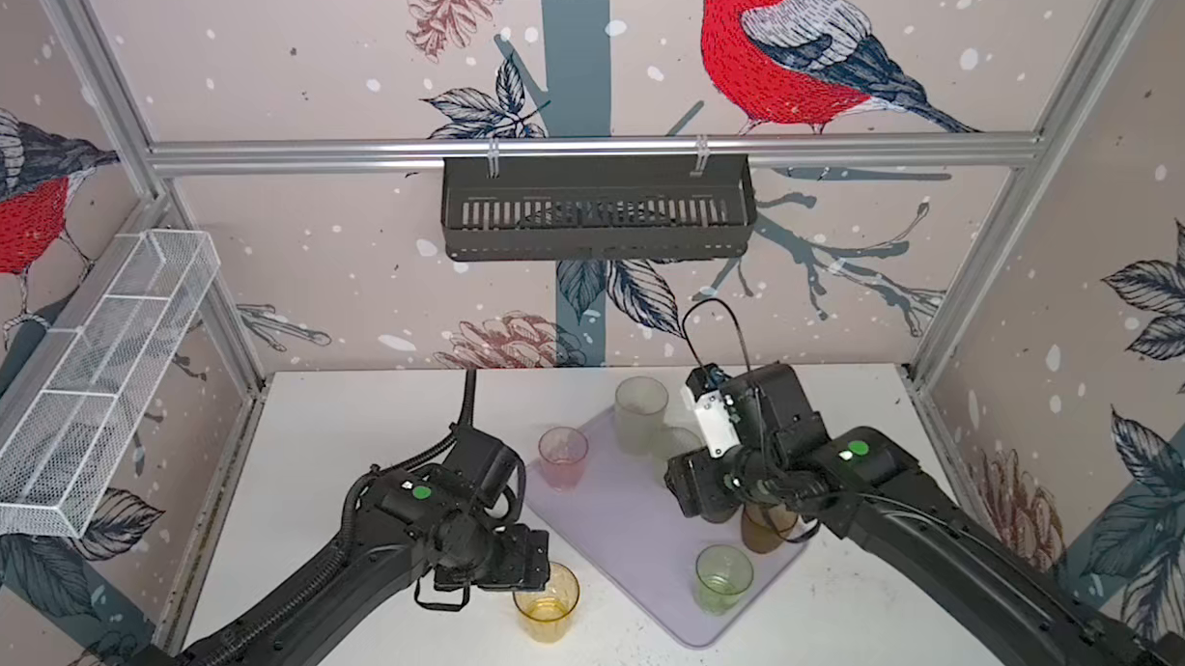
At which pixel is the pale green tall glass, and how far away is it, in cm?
(638, 398), 105.8 cm
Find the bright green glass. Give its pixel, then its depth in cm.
(723, 575), 95.8 cm
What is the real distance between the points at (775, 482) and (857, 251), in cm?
67.0
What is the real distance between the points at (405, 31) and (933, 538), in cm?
80.6
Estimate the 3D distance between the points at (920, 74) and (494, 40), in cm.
54.0
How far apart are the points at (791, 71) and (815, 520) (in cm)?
63.3
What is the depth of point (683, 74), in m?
0.896
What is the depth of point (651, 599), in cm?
95.0
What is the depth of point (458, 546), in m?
0.613
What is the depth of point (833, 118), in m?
0.940
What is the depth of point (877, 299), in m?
1.159
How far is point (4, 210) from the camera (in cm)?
73.3
